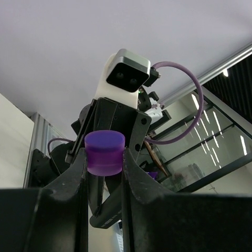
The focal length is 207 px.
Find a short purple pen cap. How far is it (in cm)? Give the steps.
Pixel: (104, 152)
Opposite edges: (104, 130), (104, 176)
Span in the image = 176 - 130 = 46 px
Real span ≈ 3.0 cm
Depth = focal length * real span / span in the image = 207 * 3.0 / 46 = 13.5 cm
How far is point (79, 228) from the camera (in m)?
0.088
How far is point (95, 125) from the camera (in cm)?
23.1
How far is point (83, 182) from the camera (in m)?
0.096
